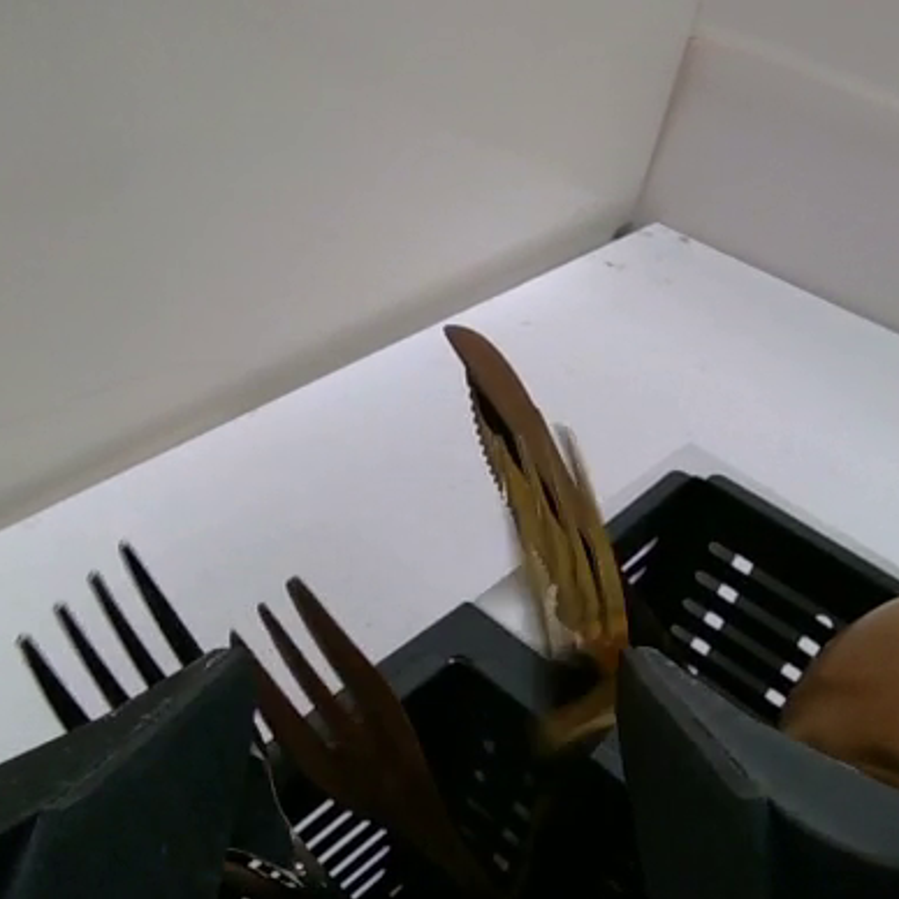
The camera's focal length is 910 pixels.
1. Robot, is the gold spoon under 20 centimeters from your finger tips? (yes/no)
yes
